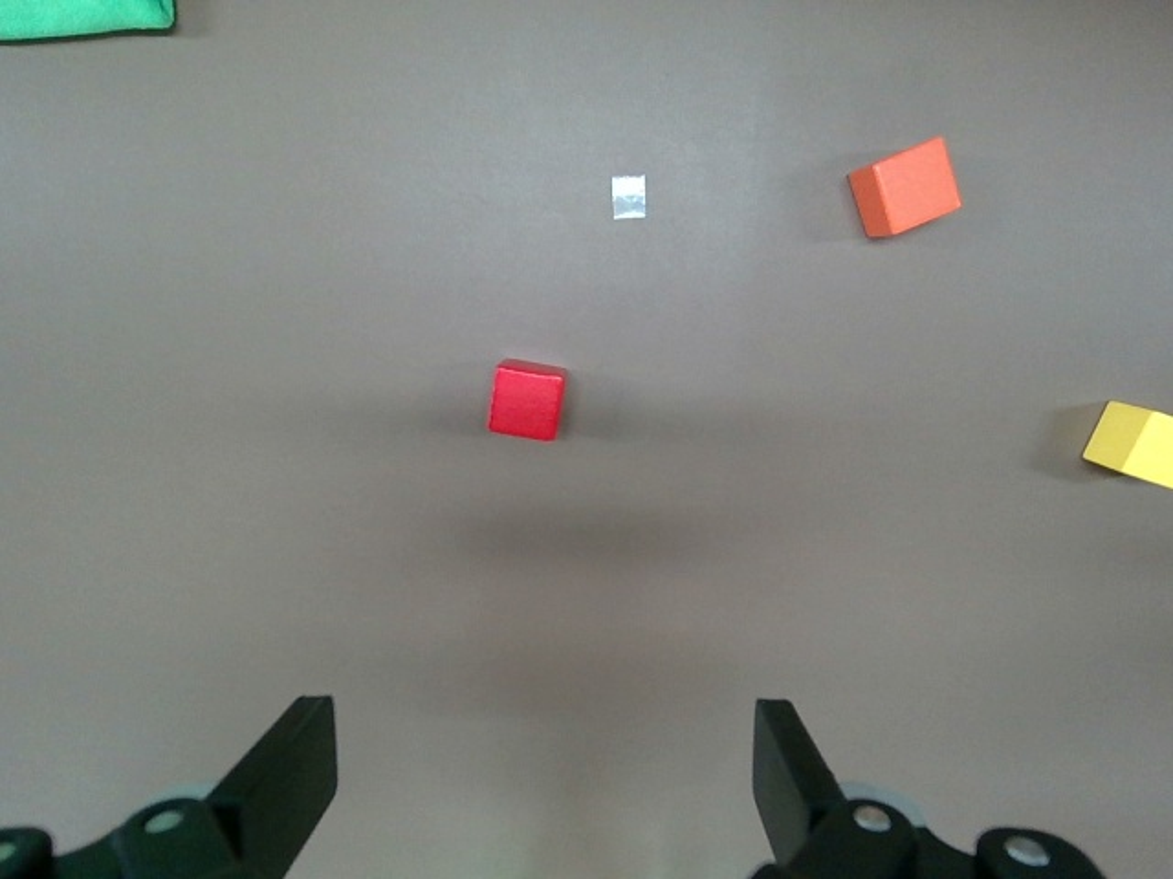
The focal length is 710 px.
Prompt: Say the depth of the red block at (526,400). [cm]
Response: Around 51.3 cm.

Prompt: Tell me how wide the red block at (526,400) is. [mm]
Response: Around 53 mm.

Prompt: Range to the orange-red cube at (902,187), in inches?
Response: Around 18.8 in.

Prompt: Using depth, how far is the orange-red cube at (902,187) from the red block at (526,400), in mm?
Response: Around 295 mm.

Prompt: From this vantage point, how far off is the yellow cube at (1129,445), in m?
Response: Around 0.526 m.

